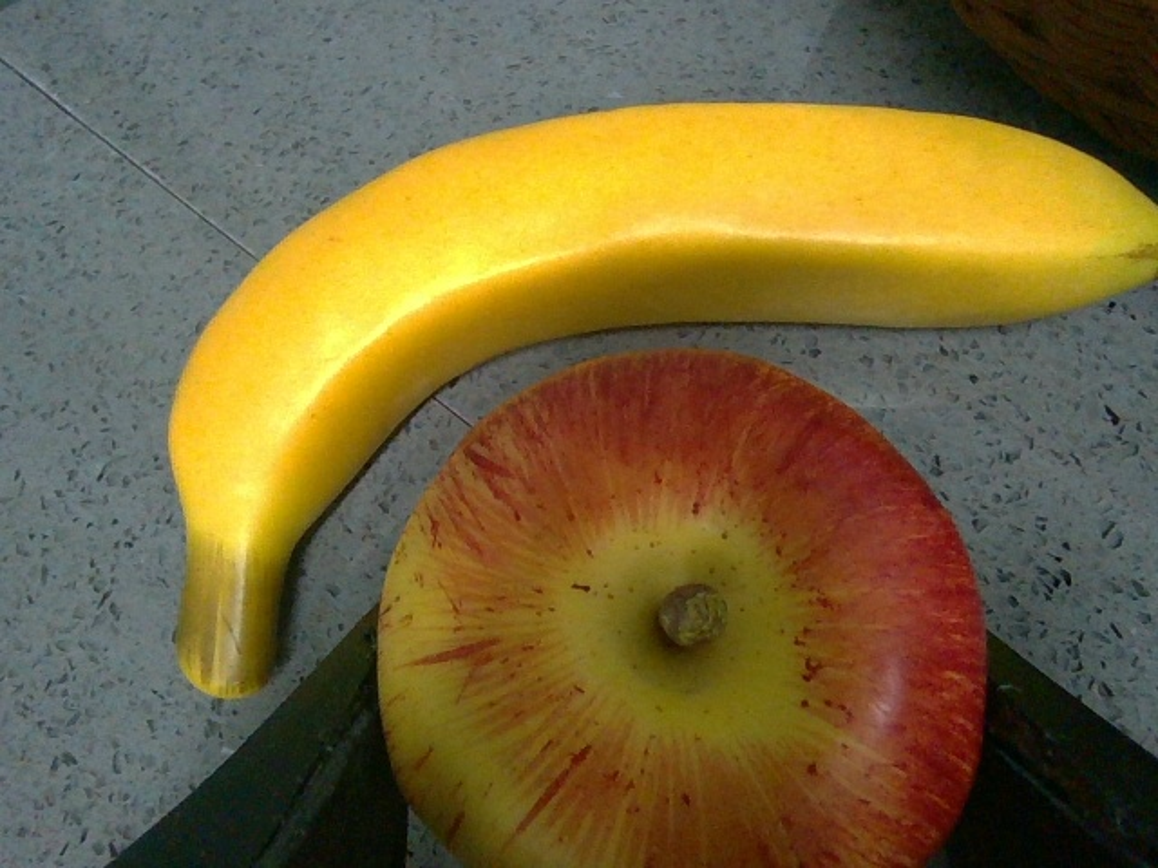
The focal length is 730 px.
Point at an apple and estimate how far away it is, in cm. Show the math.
Pixel: (681, 622)
Edge pixels: (380, 608), (981, 608)
Apparent size = 981 - 380 = 601 px
Real size: about 5.9 cm
Distance = focal length * real size / apparent size = 730 * 5.9 / 601 = 7.2 cm
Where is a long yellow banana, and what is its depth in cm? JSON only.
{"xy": [545, 230], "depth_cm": 12.1}
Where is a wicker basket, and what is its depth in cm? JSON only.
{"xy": [1111, 49], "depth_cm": 13.2}
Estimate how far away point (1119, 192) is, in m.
0.123
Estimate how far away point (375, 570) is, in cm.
14.2
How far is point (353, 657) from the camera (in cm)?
7.4
